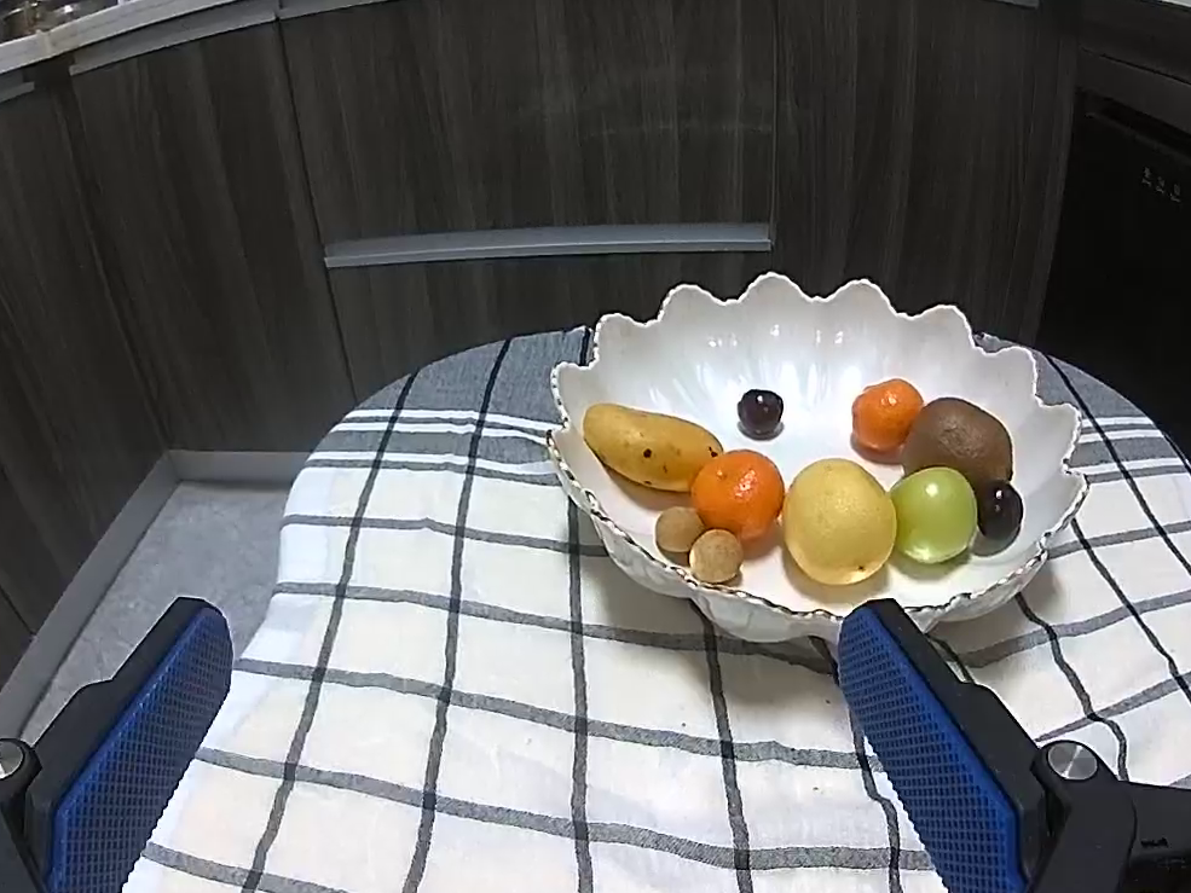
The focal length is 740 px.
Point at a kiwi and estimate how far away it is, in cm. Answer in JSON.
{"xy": [961, 441], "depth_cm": 33.5}
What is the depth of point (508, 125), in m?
0.848
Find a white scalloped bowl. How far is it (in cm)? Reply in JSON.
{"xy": [798, 329], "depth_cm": 46.2}
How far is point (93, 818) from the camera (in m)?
0.062
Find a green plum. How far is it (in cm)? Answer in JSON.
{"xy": [934, 516], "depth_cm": 30.8}
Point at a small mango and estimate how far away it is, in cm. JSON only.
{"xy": [649, 444], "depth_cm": 37.1}
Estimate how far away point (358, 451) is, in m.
0.469
